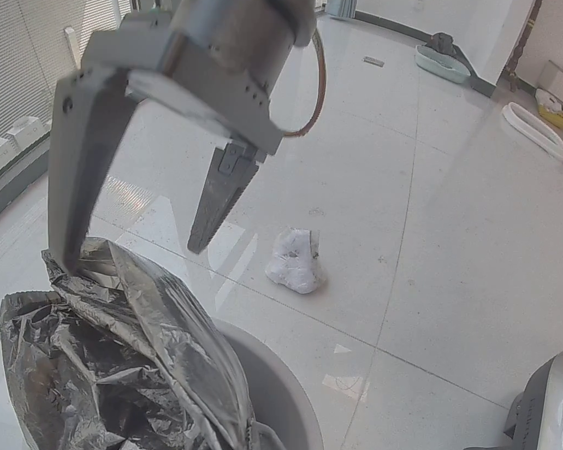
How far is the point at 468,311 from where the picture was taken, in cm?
54.5 centimeters
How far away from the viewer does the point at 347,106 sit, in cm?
105.4 centimeters
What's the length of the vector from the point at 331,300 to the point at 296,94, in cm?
84.1 centimeters
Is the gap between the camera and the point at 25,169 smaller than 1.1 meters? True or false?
true
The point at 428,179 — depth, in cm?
82.5 centimeters
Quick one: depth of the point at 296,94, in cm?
106.7 centimeters
